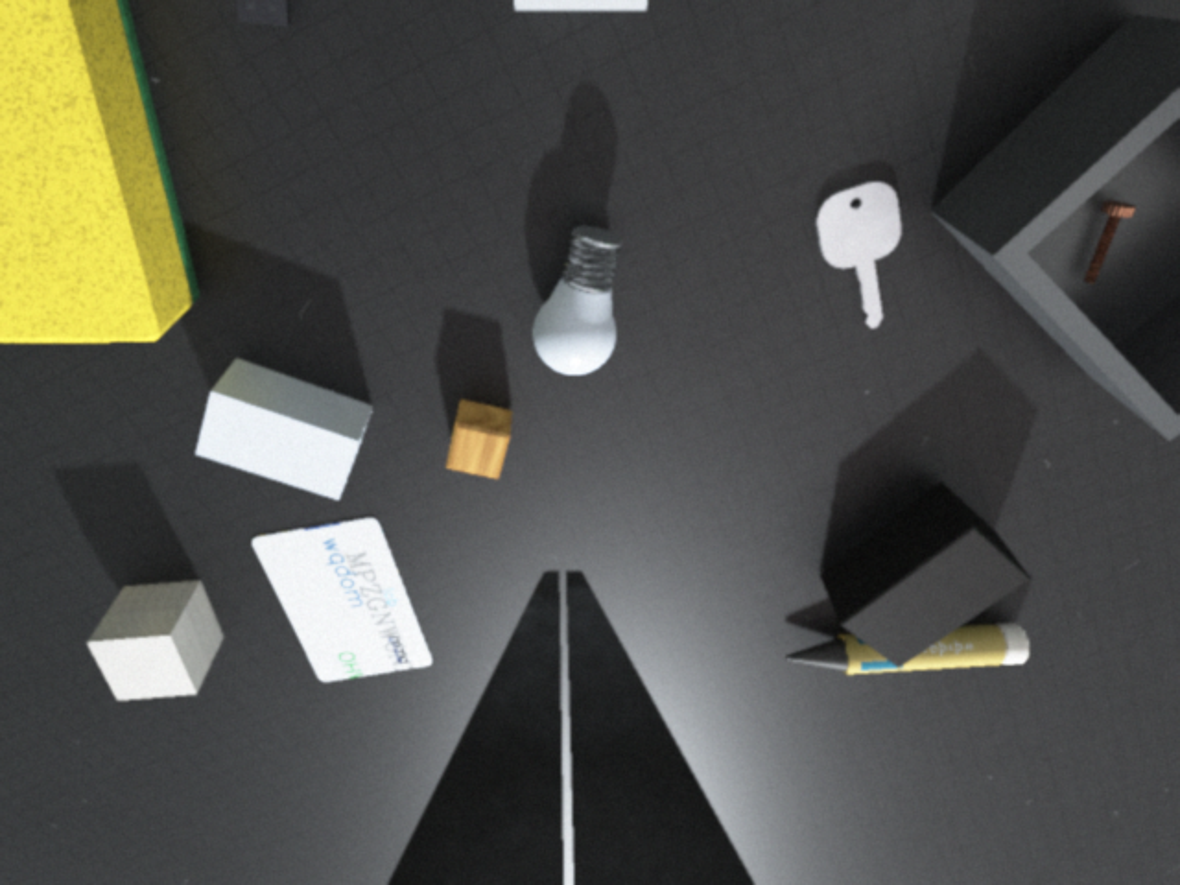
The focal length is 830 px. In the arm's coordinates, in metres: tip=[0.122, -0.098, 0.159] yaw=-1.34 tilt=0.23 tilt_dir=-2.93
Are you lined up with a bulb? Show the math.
Bulb: pixel (581, 306)
Where the gripper would land: (558, 243)
Gap right in the image ≈ 0.007 m
Gap up in the image ≈ -0.014 m
Image right, in the arm's axes = (cos(yaw), sin(yaw)) = (cos(-1.34), sin(-1.34)) = (0.229, -0.973)
Image up, in the arm's axes = (-sin(yaw), cos(yaw)) = (0.973, 0.229)
Move = gap right × image right + gap up × image up = 0.007 × (0.229, -0.973) + (-0.014) × (0.973, 0.229) = (-0.012, -0.010) m
Goal = tip + move = (0.122, -0.098) + (-0.012, -0.010) = (0.110, -0.108) m
Distance to move = √((-0.012)² + (-0.010)²) = 0.016 m
Lined up (within 0.02 m)? 0.016 < 0.02, so yes
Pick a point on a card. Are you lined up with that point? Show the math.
Card: pixel (343, 598)
Where the gripper would land: (558, 243)
Gap right in the image ≈ -0.096 m
Gap up in the image ≈ -0.156 m
Image right, in the arm's axes = (cos(yaw), sin(yaw)) = (cos(-1.34), sin(-1.34)) = (0.229, -0.973)
Image up, in the arm's axes = (-sin(yaw), cos(yaw)) = (0.973, 0.229)
Move = gap right × image right + gap up × image up = -0.096 × (0.229, -0.973) + (-0.156) × (0.973, 0.229) = (-0.174, 0.058) m
Goal = tip + move = (0.122, -0.098) + (-0.174, 0.058) = (-0.052, -0.040) m
Distance to move = √((-0.174)² + 0.058²) = 0.183 m
Lined up (within 0.02 m)? 0.183 ≥ 0.02, so no
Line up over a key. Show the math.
Key: pixel (860, 235)
Where the gripper would land: (558, 243)
Gap right in the image ≈ 0.102 m
Gap up in the image ≈ 0.003 m
Image right, in the arm's axes = (cos(yaw), sin(yaw)) = (cos(-1.34), sin(-1.34)) = (0.229, -0.973)
Image up, in the arm's axes = (-sin(yaw), cos(yaw)) = (0.973, 0.229)
Move = gap right × image right + gap up × image up = 0.102 × (0.229, -0.973) + 0.003 × (0.973, 0.229) = (0.026, -0.099) m
Goal = tip + move = (0.122, -0.098) + (0.026, -0.099) = (0.148, -0.197) m
Distance to move = √(0.026² + (-0.099)²) = 0.102 m
Lined up before the move (within 0.02 m)? 0.102 ≥ 0.02, so no
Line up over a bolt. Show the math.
Bolt: pixel (1107, 235)
Where the gripper would land: (558, 243)
Gap right in the image ≈ 0.185 m
Gap up in the image ≈ 0.004 m
Image right, in the arm's axes = (cos(yaw), sin(yaw)) = (cos(-1.34), sin(-1.34)) = (0.229, -0.973)
Image up, in the arm's axes = (-sin(yaw), cos(yaw)) = (0.973, 0.229)
Move = gap right × image right + gap up × image up = 0.185 × (0.229, -0.973) + 0.004 × (0.973, 0.229) = (0.046, -0.179) m
Goal = tip + move = (0.122, -0.098) + (0.046, -0.179) = (0.168, -0.277) m
Distance to move = √(0.046² + (-0.179)²) = 0.185 m
Lined up before the move (within 0.02 m)? 0.185 ≥ 0.02, so no
